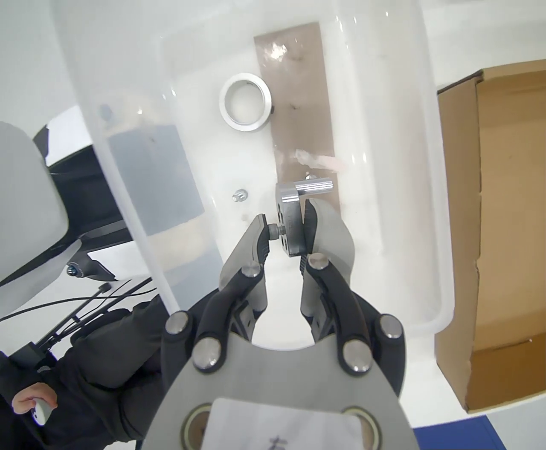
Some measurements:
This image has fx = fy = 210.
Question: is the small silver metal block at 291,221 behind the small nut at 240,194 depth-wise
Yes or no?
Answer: no

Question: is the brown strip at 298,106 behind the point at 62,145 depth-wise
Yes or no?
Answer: no

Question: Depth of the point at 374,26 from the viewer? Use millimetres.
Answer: Approximately 166 millimetres.

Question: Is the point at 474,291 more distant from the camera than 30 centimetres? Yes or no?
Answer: no

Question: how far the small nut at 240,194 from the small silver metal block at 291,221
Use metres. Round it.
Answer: Roughly 0.11 metres.

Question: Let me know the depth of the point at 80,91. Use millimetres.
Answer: It's 106 millimetres away.

